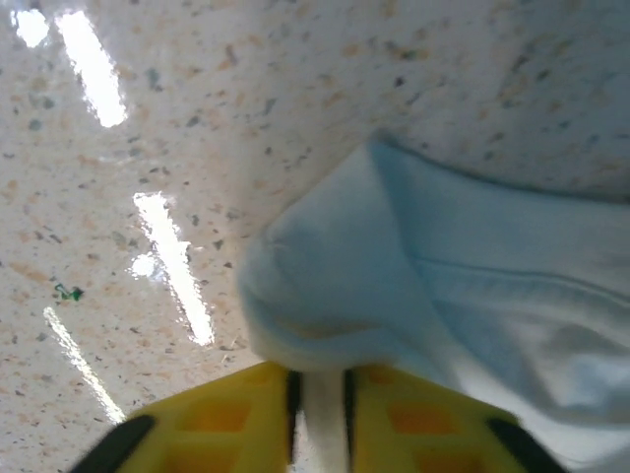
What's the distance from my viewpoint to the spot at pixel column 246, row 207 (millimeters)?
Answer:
78 mm.
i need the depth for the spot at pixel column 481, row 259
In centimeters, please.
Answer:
8.0 cm.
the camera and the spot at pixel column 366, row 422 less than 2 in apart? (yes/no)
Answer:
No.
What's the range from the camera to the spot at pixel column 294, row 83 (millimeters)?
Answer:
66 mm.
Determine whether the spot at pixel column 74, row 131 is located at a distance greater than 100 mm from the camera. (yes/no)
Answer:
No.
